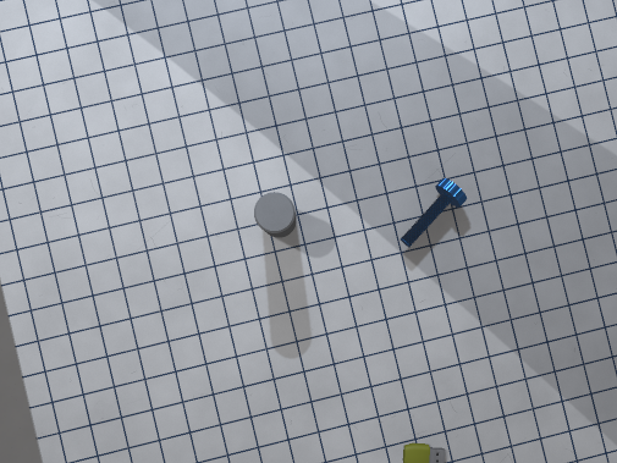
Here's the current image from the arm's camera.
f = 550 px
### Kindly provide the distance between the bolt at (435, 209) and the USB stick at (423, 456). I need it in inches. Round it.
7 inches.

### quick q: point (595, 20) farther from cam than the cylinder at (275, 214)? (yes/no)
Yes.

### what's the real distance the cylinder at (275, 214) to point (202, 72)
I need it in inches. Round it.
6 inches.

